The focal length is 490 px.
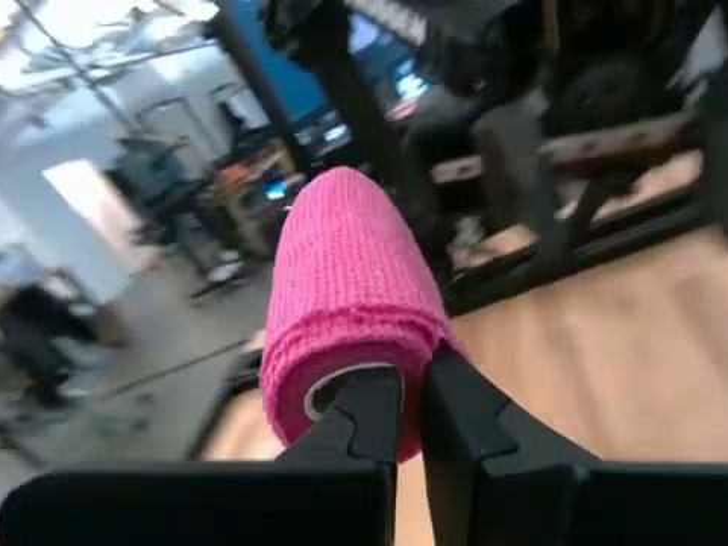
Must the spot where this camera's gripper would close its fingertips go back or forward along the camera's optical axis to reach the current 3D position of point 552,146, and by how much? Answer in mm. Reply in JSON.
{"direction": "forward", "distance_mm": 123}

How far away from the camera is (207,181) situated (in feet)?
14.050

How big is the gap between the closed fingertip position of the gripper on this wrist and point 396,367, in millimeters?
22

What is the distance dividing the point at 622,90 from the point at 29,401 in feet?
10.788

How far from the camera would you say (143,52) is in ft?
14.303

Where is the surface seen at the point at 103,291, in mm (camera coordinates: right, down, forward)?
(-2348, 172, 4417)

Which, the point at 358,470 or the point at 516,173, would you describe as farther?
the point at 516,173

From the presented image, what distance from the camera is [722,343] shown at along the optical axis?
0.385 metres

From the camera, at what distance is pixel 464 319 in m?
0.601

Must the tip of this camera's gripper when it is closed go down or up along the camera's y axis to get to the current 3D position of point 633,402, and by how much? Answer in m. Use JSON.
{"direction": "down", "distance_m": 0.082}

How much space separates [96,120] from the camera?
427.8 cm

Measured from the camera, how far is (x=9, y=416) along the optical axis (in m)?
2.687

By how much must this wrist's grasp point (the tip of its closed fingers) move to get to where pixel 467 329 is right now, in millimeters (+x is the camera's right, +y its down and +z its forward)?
(112, 47, 469)

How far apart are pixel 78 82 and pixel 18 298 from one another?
7.565 ft

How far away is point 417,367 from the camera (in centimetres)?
9.0

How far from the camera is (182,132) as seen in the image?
177.02 inches

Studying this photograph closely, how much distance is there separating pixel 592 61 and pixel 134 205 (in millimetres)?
4612

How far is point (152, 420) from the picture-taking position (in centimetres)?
298.7

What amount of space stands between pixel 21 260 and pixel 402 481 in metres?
4.628

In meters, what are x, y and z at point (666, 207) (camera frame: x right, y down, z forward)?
(0.340, -0.074, 0.549)

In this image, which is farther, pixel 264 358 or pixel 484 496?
pixel 264 358

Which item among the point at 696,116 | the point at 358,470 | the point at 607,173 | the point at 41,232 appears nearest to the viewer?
the point at 358,470

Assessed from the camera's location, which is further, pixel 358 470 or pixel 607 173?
pixel 607 173

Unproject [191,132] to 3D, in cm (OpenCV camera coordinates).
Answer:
(-158.1, -128.9, 451.7)

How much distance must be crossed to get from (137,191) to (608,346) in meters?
4.370

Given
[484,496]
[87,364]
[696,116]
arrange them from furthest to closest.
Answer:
1. [87,364]
2. [696,116]
3. [484,496]

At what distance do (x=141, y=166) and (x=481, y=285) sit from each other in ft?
13.778
